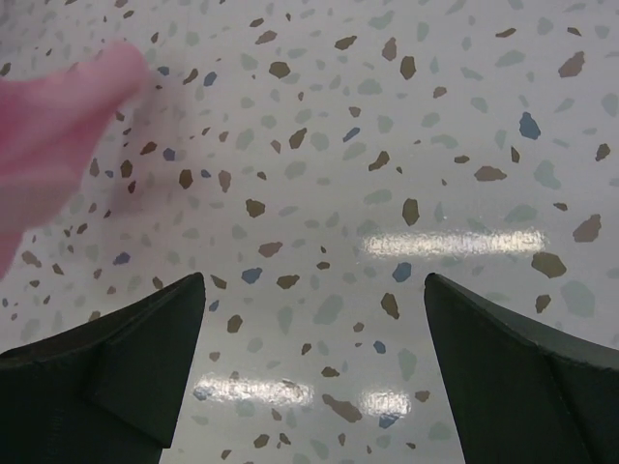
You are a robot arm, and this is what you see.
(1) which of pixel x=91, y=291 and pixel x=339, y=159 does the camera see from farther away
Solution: pixel x=91, y=291
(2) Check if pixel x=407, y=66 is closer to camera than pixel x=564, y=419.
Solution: nope
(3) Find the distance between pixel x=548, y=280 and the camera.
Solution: 9.9 inches
